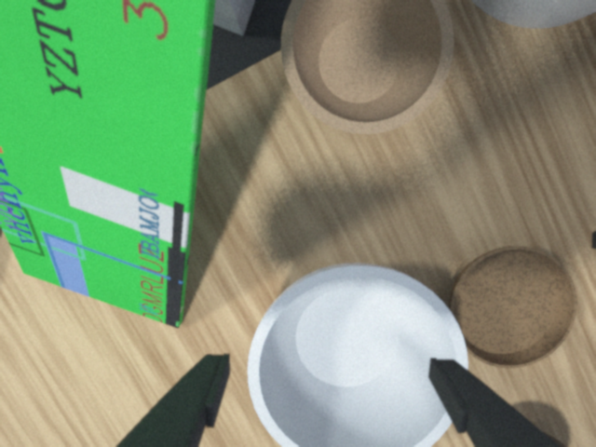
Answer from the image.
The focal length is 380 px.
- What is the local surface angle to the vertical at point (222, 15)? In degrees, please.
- 0°.
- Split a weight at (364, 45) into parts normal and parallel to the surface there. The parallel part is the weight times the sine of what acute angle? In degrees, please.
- 0°.
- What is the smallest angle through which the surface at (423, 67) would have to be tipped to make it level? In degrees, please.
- 60°.
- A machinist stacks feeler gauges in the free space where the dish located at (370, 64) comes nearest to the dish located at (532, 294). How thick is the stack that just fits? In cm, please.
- 7cm.
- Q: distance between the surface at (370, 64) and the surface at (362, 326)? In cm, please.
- 12cm.
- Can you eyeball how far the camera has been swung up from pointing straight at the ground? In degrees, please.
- 7°.
